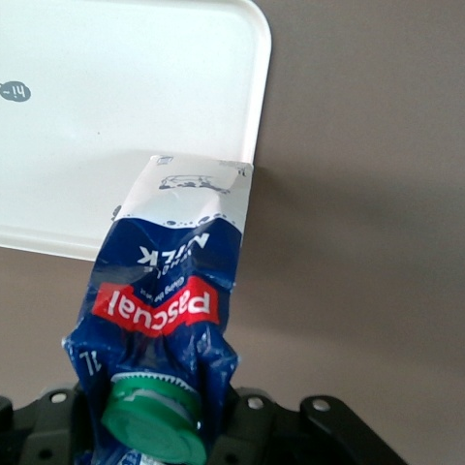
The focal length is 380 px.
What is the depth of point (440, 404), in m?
0.361
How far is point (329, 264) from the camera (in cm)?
32.6
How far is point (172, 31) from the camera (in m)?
0.277
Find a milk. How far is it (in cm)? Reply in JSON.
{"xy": [171, 292], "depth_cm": 14.1}
